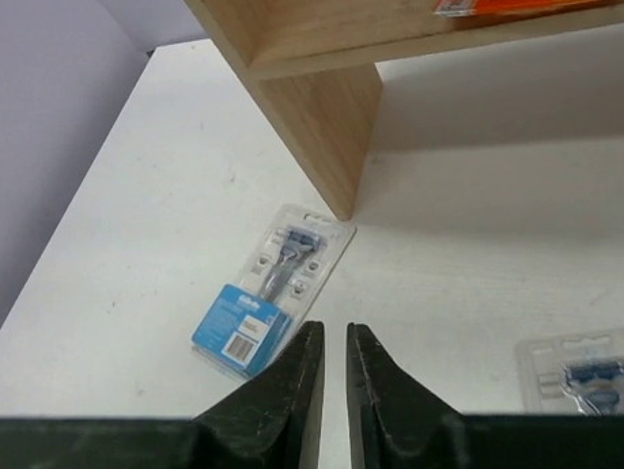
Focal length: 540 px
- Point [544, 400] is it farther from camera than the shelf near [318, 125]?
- No
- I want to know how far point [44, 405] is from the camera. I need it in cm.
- 61.2 centimetres
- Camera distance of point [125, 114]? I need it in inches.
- 34.3 inches
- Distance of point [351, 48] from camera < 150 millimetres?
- No
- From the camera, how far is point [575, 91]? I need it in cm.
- 53.2 centimetres
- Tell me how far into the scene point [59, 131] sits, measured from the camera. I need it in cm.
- 84.0 centimetres
